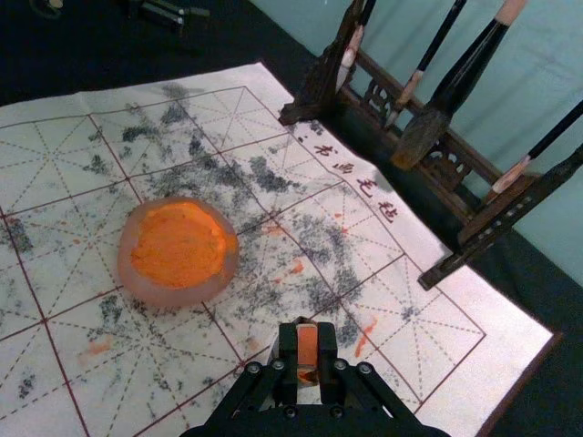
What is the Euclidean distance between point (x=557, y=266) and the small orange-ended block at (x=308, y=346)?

roughly 38.9 cm

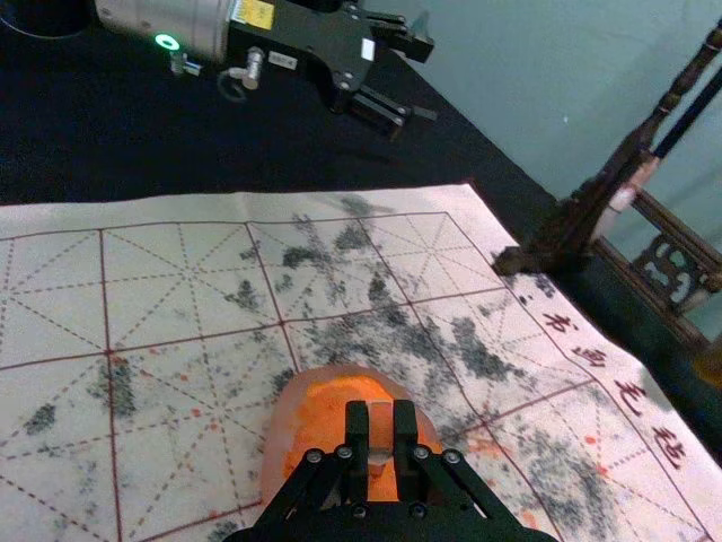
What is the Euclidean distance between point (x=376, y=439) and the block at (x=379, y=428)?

roughly 0.4 cm

